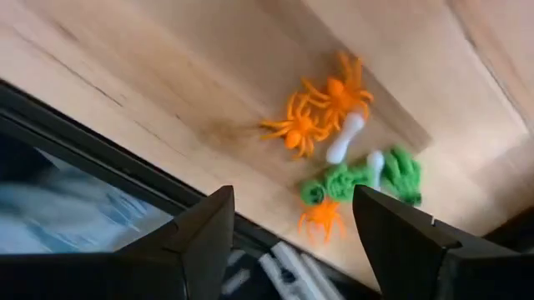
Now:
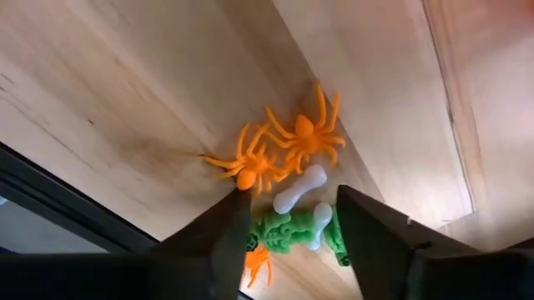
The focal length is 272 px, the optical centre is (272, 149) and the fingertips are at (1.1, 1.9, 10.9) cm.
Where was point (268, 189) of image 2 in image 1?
[311, 149]
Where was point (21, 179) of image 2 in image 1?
[143, 181]
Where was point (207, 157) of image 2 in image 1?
[265, 128]
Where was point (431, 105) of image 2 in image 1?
[450, 38]
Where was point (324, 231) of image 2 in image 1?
[381, 177]
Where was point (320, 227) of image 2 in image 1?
[376, 175]
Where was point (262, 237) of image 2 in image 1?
[326, 189]
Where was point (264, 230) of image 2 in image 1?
[326, 182]
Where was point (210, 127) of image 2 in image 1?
[263, 100]
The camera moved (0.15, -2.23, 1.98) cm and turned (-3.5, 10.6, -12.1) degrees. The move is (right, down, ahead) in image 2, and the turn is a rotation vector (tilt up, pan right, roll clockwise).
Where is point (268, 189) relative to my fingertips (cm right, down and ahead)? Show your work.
In image 1: (311, 149)
Lens distortion: small
With the camera's turn undone = (311, 149) rotated by (3.5, -10.6, 12.1) degrees = (262, 135)
Shift in y = 135 - 189 = -54 px
Pixels from centre = 135 - 149 = -14 px
Depth = (focal length × move down - pixels from centre × move ahead) / shift = (272 × (-2.23) - (-14) × 1.98) / (-54) = (-606.56 - (-27.72)) / (-54) = -578.84 / (-54) = 10.7 cm
Right of the camera = (x - centre x) × depth / focal length = (268 - 272) × 10.7 / 272 = -0.2 cm
Down from the camera = (y - centre y) × depth / focal length = (189 - 149) × 10.7 / 272 = 1.6 cm
Offset = (right, down, depth) - fingertips = (-0.2, 1.6, 10.7) - (1.1, 1.9, 10.9) = (-1.3, -0.3, -0.2) cm
Is that point where the fingertips would close? yes
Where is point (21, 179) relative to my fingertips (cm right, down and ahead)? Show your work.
In image 1: (143, 181)
Lens distortion: small
With the camera's turn undone = (143, 181) rotated by (3.5, -10.6, 12.1) degrees = (73, 131)
Shift in x = 73 - 21 = 52 px
Pixels from centre = 73 - 272 = -199 px
Depth = (focal length × move right - pixels from centre × move ahead) / shift = (272 × 0.15 - (-199) × 1.98) / 52 = (40.8 - (-394.02)) / 52 = 434.82 / 52 = 8.4 cm
Right of the camera = (x - centre x) × depth / focal length = (21 - 272) × 8.4 / 272 = -7.8 cm
Down from the camera = (y - centre y) × depth / focal length = (179 - 149) × 8.4 / 272 = 0.9 cm
Offset = (right, down, depth) - fingertips = (-7.8, 0.9, 8.4) - (1.1, 1.9, 10.9) = (-8.9, -1.0, -2.5) cm
Is that point where the fingertips would close? no
